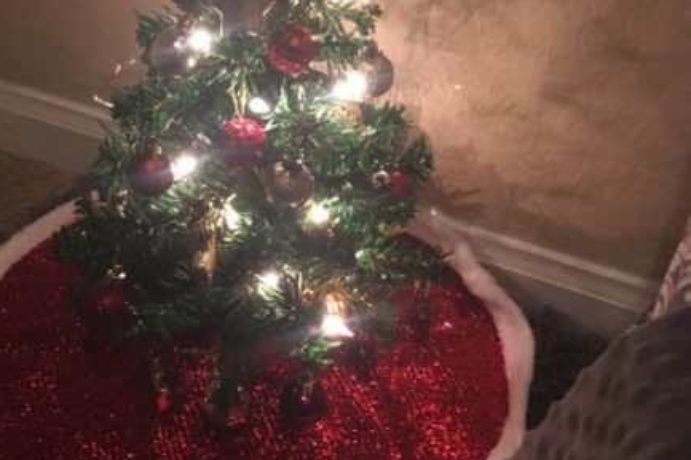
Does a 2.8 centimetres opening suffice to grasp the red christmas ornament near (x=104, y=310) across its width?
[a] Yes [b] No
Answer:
b
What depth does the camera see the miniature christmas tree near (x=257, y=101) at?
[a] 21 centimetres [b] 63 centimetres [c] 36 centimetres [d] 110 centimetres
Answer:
d
